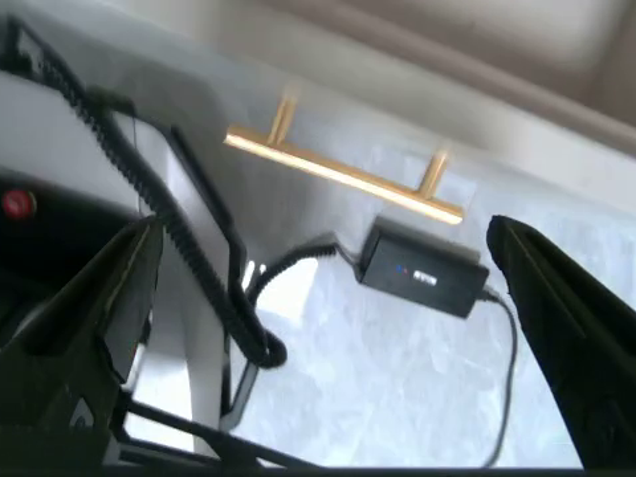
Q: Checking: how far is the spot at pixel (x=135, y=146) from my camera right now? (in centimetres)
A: about 41.8 cm
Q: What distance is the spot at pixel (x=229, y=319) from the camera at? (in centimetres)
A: about 49.9 cm
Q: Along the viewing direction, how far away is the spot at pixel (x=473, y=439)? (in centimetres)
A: about 92.6 cm
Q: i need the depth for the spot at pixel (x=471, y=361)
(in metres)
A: about 0.859 m
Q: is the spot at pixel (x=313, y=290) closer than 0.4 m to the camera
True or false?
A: false
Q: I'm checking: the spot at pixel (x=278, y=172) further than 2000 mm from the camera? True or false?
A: false
